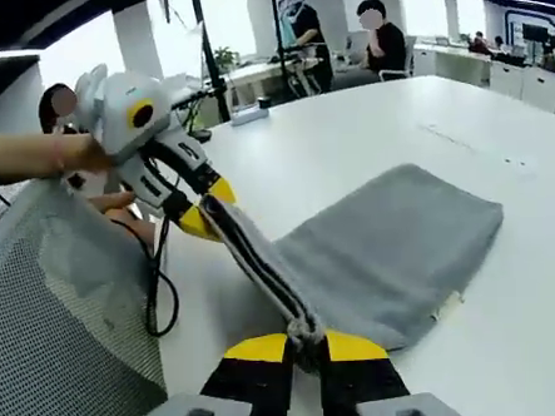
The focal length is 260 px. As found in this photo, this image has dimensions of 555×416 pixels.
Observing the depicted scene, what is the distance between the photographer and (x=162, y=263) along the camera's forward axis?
0.332 m

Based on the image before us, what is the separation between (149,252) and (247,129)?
1.508 feet

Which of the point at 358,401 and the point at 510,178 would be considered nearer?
the point at 358,401

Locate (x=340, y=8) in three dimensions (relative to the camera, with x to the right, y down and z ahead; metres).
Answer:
(1.066, -3.714, 3.753)

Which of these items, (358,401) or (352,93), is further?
(352,93)

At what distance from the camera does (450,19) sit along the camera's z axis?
3743 millimetres

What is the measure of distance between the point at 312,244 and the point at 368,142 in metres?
0.287

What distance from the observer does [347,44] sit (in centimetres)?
326.3

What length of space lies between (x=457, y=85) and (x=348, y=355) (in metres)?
1.126

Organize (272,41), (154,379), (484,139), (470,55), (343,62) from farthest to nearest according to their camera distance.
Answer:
1. (272,41)
2. (343,62)
3. (470,55)
4. (484,139)
5. (154,379)

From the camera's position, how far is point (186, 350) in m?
0.219

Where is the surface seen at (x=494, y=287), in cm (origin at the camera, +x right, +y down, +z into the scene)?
(20.7, 7.6, 18.2)

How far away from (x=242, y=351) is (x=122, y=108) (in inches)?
7.56

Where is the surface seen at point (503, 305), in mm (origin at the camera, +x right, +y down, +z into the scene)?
(206, 89, 164)

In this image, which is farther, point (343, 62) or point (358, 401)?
point (343, 62)

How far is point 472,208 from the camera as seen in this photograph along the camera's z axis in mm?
273

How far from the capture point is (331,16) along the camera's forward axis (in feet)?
12.548

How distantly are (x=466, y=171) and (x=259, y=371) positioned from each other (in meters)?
0.421

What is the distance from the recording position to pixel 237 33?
3809 millimetres

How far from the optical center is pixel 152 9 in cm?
307.5

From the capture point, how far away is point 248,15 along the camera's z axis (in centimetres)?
369.9

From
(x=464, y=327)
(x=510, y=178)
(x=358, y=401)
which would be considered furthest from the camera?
(x=510, y=178)

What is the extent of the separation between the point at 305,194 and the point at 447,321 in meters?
0.258
